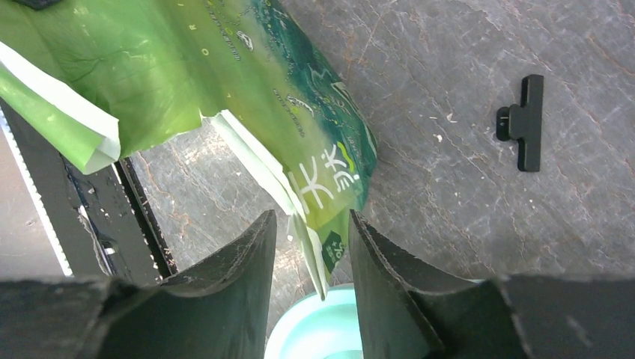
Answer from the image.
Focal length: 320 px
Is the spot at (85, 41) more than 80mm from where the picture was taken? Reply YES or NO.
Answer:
YES
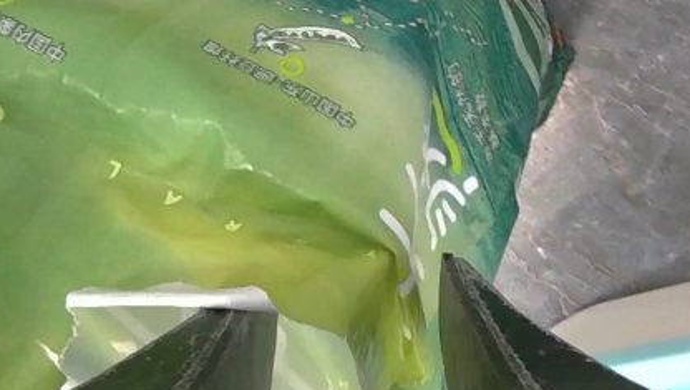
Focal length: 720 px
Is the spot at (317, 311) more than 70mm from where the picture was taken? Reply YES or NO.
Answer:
YES
